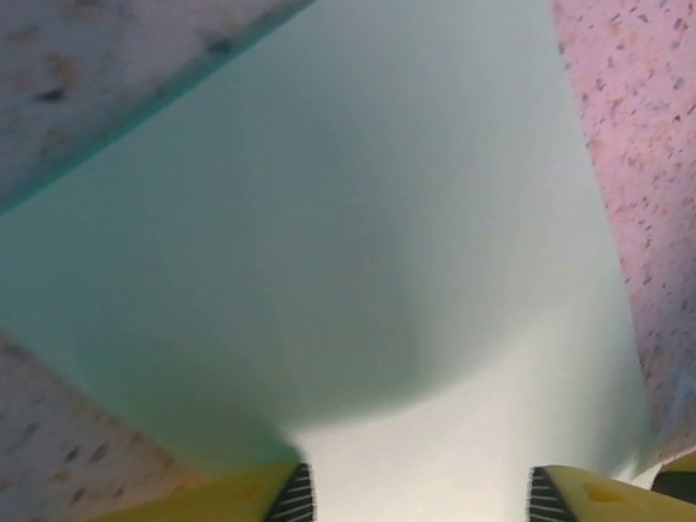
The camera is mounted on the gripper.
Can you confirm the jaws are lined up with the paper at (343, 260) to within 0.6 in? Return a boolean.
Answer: False
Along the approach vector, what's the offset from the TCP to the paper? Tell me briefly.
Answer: Approximately 0.6 in.
